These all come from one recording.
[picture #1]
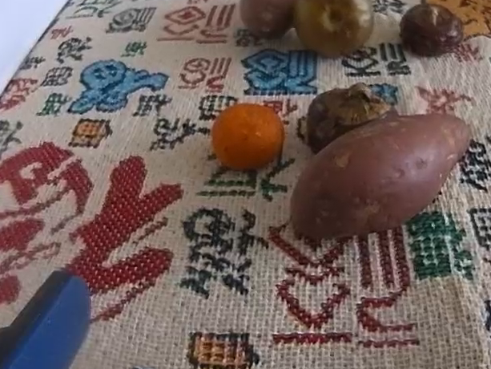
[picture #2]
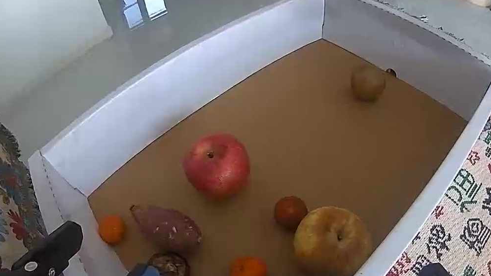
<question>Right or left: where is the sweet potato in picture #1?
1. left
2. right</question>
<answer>2.</answer>
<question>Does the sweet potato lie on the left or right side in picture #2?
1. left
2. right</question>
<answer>1.</answer>
